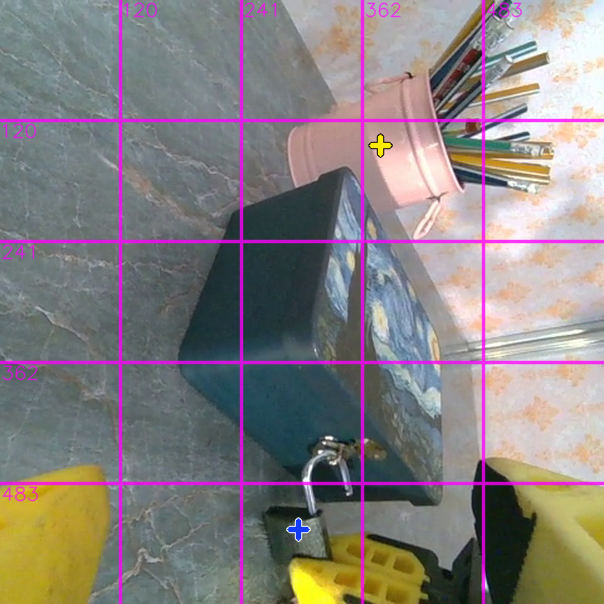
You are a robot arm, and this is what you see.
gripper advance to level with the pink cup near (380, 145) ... 11.7 inches
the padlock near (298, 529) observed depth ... 9.8 inches
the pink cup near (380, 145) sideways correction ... right by 2.4 inches
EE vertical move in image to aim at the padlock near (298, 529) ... down
